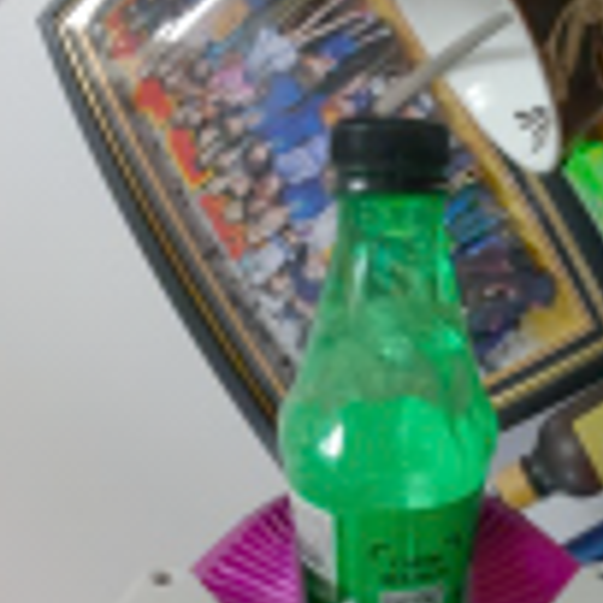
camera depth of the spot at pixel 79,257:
22.2 inches
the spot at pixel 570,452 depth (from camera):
12.4 inches
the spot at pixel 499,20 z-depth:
5.4 inches
